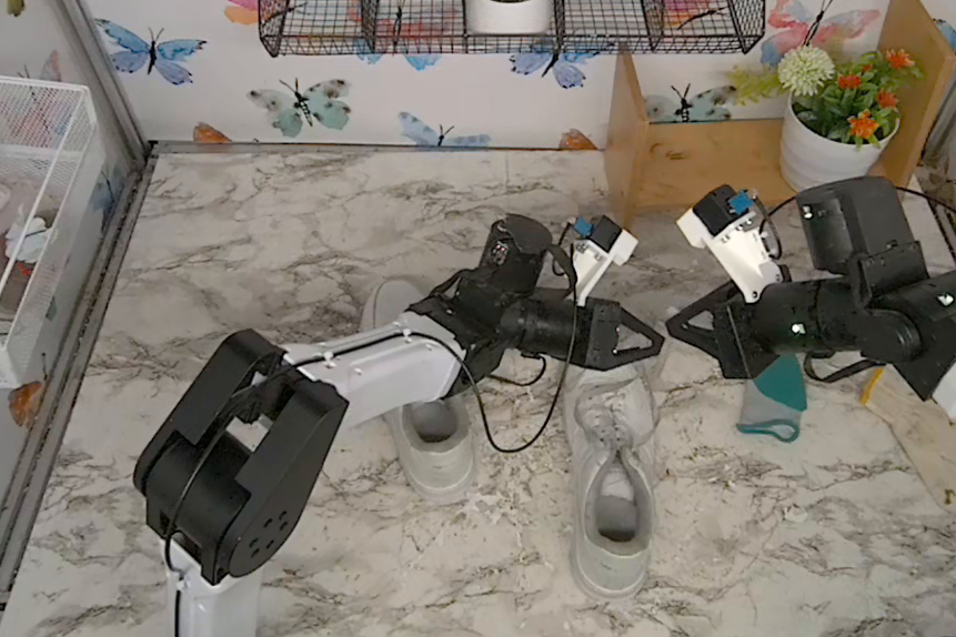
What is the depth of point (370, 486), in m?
0.910
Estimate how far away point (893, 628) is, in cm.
82.4
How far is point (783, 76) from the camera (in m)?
1.021
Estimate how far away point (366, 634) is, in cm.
81.6
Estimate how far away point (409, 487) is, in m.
0.903
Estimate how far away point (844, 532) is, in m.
0.878
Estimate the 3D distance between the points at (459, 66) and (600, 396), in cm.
51.2
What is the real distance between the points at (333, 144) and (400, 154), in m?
0.105
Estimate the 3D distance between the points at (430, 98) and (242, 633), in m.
0.728
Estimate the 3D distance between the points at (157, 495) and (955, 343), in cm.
50.0
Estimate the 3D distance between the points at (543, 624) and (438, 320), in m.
0.348
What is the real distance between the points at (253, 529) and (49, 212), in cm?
38.5
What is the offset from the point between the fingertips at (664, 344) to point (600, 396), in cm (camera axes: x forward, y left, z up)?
6.2, 5.7, -6.5
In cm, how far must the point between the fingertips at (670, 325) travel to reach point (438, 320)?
21.2
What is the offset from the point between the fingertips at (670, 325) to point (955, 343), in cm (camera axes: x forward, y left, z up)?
-24.6, -12.3, 1.8
